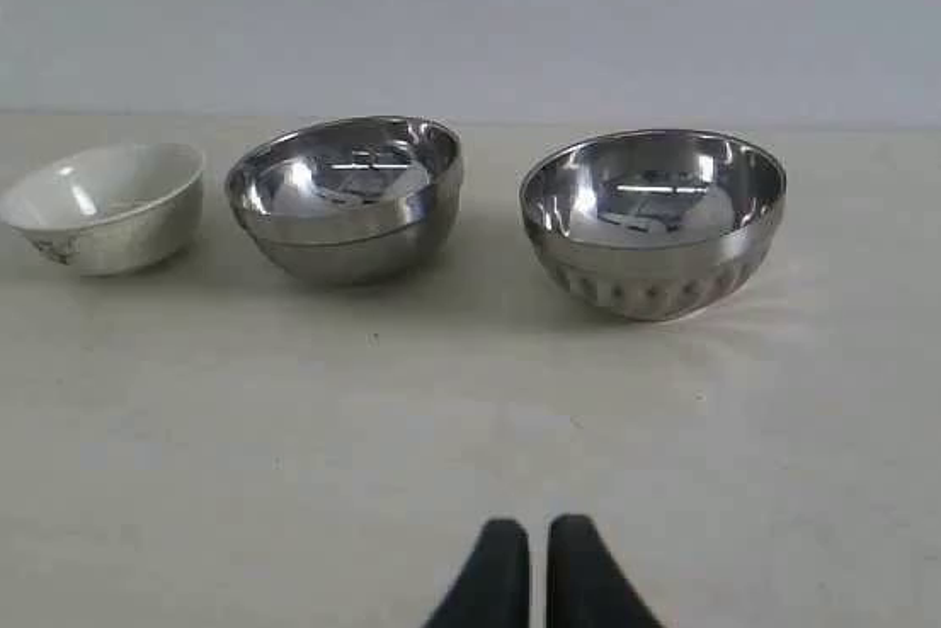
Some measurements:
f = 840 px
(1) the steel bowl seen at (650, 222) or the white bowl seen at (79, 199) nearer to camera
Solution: The steel bowl is in front.
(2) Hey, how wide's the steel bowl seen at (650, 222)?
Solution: Close to 125 mm.
